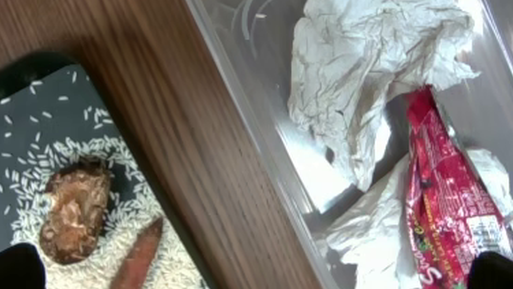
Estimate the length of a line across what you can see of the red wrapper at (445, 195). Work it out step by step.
Actual size ≈ 4.7 cm
Opposite edges: (407, 205), (483, 186)
Size in pixels = √((483 - 407)² + (205 - 186)²) = 78 px
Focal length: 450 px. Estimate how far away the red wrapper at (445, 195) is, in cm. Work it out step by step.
Distance from the camera = focal length × actual size / size in pixels = 450 × 4.7 / 78 = 27.1 cm
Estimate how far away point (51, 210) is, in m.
0.284
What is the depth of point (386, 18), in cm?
27.8
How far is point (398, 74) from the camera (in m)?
0.278
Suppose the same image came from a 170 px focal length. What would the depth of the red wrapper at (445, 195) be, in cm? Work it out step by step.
Distance from the camera = focal length × actual size / size in pixels = 170 × 4.7 / 78 = 10.2 cm
